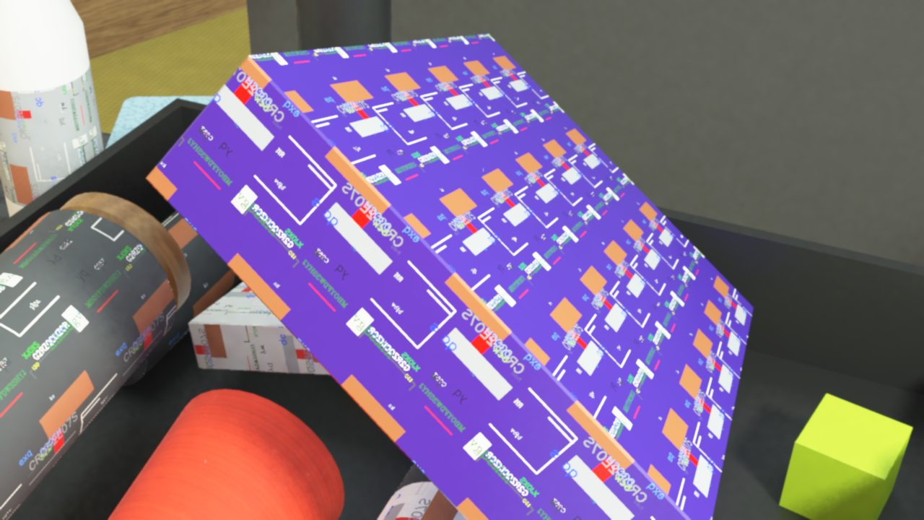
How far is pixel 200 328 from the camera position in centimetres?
58.2

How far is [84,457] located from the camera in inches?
22.16

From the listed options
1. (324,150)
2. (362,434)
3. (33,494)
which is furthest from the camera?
(362,434)

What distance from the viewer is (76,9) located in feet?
10.02

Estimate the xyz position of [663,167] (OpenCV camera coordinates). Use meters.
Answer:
(0.189, -0.087, 1.100)

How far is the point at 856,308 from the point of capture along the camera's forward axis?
60.6cm

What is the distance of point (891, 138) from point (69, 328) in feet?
2.53

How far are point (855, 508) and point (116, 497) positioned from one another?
1.105 ft

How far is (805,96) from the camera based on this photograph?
3.354 ft

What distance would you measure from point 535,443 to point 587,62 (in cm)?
75.6

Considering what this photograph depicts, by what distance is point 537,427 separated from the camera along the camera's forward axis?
13.87 inches

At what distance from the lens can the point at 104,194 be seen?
533mm

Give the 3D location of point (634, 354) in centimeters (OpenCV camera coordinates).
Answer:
(6.1, 3.4, 41.5)

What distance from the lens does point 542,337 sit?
1.193 feet

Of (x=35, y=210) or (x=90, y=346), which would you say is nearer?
(x=90, y=346)

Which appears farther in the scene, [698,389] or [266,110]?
[698,389]

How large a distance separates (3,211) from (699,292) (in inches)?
17.98
